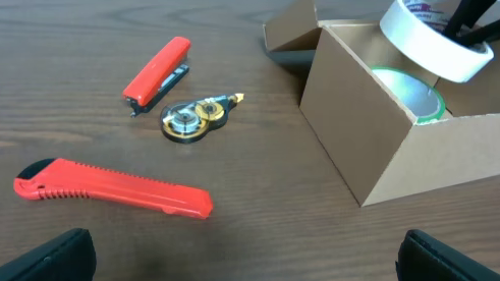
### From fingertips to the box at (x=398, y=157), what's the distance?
18.3 centimeters.

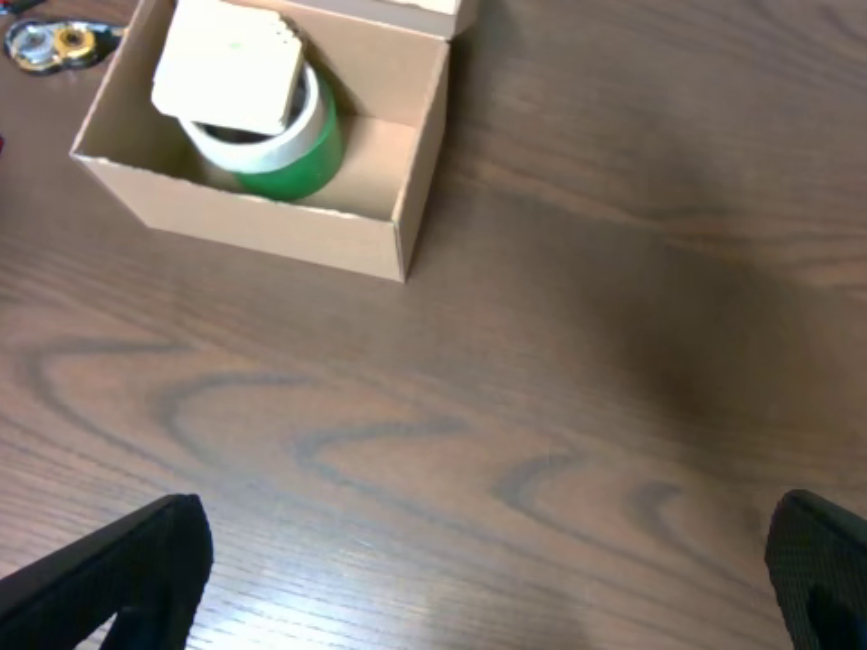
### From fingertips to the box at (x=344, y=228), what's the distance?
27.3 centimeters.

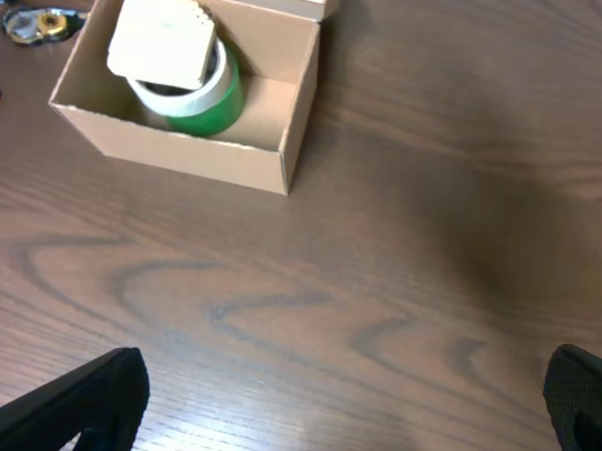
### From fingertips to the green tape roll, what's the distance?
35.8 centimeters.

